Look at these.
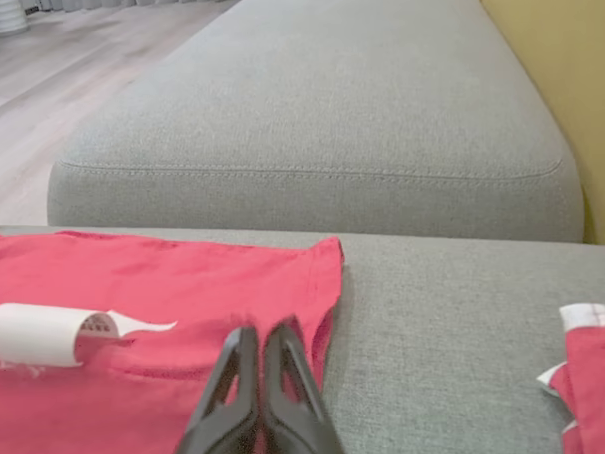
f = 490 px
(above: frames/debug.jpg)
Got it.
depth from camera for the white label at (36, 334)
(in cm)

About 18.5 centimetres from the camera.

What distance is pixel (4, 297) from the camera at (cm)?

That's 23.5 centimetres.

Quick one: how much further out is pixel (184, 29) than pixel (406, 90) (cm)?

Roughly 214.3 centimetres farther from the camera.

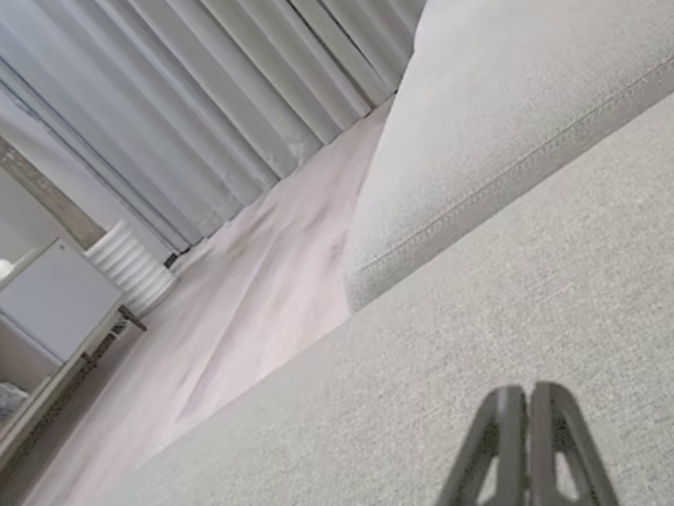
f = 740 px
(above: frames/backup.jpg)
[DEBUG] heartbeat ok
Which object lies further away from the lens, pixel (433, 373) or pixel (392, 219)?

Pixel (392, 219) is farther.

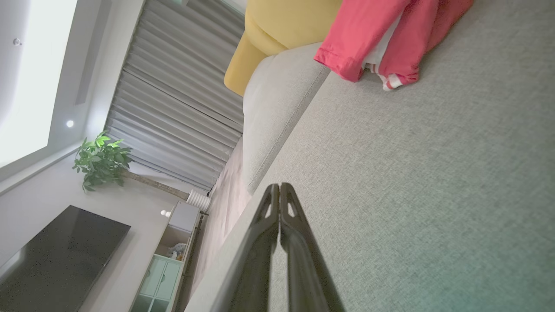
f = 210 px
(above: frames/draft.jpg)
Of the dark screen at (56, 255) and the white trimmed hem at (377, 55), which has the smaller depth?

The white trimmed hem.

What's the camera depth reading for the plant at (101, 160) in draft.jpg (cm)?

279.9 centimetres from the camera.

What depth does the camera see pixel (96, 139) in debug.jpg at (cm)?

It's roughly 52.9 centimetres from the lens.

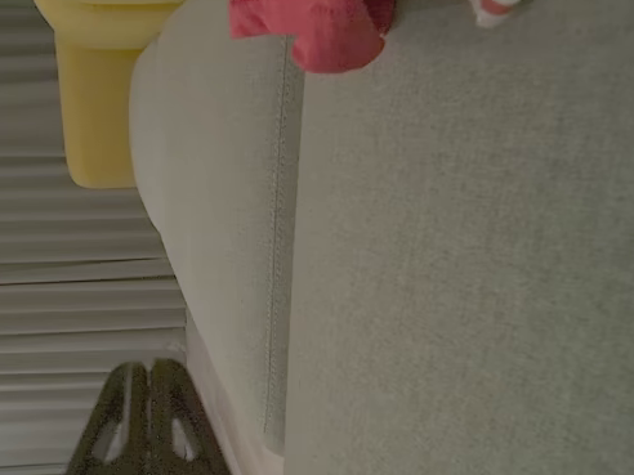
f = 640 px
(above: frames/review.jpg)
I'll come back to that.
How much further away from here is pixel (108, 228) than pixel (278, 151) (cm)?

About 298.7 centimetres further away.

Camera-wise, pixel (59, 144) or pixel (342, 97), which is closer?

The closer one is pixel (342, 97).

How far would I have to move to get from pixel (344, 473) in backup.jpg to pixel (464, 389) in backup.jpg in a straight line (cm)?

About 6.2 centimetres.

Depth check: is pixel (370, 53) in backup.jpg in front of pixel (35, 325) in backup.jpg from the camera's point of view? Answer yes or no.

No.

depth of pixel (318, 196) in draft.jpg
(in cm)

Looks like 23.2 centimetres.

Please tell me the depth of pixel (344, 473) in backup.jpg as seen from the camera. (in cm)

Its depth is about 30.3 centimetres.

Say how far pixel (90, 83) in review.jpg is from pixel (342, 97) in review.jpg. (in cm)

About 255.8 centimetres, straight-line.

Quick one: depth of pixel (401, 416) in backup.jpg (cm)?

Maybe 30.4 centimetres.

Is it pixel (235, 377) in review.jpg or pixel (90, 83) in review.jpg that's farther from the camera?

Pixel (90, 83) in review.jpg, I'd say.

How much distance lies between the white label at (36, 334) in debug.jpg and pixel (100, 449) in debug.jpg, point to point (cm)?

Best guess: 5.9 centimetres.

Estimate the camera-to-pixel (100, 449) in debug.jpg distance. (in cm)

Roughly 15.3 centimetres.

